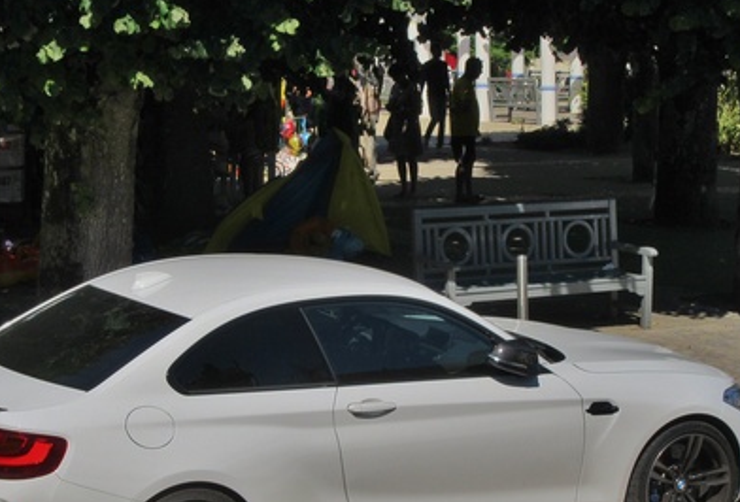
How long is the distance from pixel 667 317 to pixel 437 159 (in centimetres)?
1576

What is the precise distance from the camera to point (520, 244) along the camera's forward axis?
1390cm

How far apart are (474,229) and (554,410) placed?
19.7 feet

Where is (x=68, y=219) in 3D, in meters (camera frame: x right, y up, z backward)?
(-2.08, 0.22, -11.13)

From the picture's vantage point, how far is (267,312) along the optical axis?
705cm

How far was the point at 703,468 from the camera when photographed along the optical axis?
8.02m

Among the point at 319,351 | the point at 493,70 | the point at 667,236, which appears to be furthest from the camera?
the point at 493,70

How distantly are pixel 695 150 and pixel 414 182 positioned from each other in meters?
4.85

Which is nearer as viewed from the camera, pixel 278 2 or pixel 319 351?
pixel 319 351

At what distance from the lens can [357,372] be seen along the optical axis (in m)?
7.11

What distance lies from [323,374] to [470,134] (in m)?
14.8

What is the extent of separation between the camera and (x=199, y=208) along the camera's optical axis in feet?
56.9

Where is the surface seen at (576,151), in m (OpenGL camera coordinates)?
(3.95, 1.89, -31.00)

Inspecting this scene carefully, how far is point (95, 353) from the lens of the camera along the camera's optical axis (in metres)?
6.91

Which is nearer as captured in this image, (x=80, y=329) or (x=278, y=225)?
(x=80, y=329)

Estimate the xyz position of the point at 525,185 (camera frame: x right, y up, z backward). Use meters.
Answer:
(2.35, 0.98, -24.51)

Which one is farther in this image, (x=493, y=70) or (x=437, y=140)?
(x=493, y=70)

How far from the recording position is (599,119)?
30.1 m

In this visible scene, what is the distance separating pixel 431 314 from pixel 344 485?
968 mm

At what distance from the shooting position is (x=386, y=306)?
24.1 feet

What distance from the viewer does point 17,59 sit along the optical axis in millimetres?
9844

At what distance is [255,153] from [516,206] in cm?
726

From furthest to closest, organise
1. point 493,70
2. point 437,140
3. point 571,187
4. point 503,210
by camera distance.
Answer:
point 493,70
point 437,140
point 571,187
point 503,210
